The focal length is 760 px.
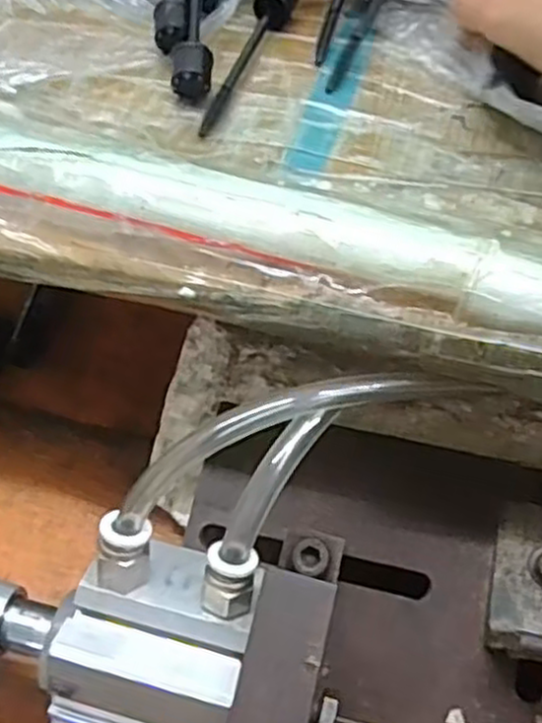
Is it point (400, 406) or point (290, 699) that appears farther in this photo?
point (400, 406)

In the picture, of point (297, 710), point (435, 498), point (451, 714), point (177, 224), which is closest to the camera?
point (297, 710)

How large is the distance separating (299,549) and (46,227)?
0.422 ft

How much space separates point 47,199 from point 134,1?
115mm

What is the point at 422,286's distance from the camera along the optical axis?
0.681 feet

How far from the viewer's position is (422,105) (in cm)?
27.6

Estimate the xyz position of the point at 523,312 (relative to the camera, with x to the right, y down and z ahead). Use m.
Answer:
(0.067, -0.013, 0.202)

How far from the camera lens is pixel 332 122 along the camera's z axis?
0.266 m

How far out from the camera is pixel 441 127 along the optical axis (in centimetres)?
26.9

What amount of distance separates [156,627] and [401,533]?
0.100 m

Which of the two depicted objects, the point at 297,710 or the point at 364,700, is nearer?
the point at 297,710

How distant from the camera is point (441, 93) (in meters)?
0.280

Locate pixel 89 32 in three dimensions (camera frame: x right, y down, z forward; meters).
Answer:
(-0.072, -0.130, 0.296)

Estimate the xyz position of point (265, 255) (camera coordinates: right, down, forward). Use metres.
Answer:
(-0.002, -0.030, 0.218)

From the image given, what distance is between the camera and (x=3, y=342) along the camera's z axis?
36.3 cm

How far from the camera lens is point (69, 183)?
22.7cm

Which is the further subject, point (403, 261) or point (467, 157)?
point (467, 157)

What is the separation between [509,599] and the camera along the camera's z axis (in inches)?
10.10

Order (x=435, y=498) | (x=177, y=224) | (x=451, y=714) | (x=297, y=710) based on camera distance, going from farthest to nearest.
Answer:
(x=435, y=498) → (x=451, y=714) → (x=177, y=224) → (x=297, y=710)

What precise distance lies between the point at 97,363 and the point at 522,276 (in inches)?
8.89

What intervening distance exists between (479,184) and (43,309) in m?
0.225

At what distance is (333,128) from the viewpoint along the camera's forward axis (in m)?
0.264

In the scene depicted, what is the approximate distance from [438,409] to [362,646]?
0.094 metres
